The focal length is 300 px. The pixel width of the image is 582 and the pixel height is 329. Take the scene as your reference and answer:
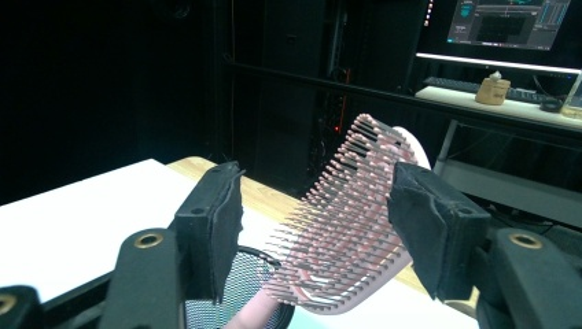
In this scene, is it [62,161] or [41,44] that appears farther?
[62,161]

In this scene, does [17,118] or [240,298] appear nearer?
[240,298]

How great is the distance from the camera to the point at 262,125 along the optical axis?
1.454 metres

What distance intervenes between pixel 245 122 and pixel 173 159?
38.2cm

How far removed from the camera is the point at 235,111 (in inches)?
57.18

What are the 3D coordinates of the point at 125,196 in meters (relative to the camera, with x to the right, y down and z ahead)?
(-0.245, 0.048, 0.443)

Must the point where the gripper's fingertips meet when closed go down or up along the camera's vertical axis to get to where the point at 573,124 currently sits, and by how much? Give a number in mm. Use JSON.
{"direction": "up", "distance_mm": 124}

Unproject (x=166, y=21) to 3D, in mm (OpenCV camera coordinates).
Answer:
(-487, -566, 1169)

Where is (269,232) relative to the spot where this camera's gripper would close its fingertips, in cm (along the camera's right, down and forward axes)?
(-3.7, 8.5, 29.1)

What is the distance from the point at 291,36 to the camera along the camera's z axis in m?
1.381

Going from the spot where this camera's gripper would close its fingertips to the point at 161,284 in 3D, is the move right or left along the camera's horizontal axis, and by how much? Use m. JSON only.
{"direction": "left", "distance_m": 0.032}

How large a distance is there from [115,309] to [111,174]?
52.4cm

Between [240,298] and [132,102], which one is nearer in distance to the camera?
[240,298]

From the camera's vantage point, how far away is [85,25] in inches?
38.57

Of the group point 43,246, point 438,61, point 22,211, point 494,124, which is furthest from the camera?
point 438,61

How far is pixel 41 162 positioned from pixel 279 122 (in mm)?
937

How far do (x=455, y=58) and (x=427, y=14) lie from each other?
0.742ft

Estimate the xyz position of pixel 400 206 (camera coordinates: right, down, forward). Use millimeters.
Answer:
(35, 13, 94)

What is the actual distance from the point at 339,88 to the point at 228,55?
572 mm

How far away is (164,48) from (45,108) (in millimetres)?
472

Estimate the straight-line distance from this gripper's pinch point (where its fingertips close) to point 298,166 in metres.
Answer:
1.466

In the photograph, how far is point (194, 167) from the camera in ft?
1.913

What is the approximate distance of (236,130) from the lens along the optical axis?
1491 millimetres

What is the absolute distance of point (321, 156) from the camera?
1890 mm

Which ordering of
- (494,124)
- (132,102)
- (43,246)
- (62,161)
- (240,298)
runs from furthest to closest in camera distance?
(132,102), (62,161), (494,124), (43,246), (240,298)

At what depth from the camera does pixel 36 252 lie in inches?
12.94

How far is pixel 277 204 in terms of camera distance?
489mm
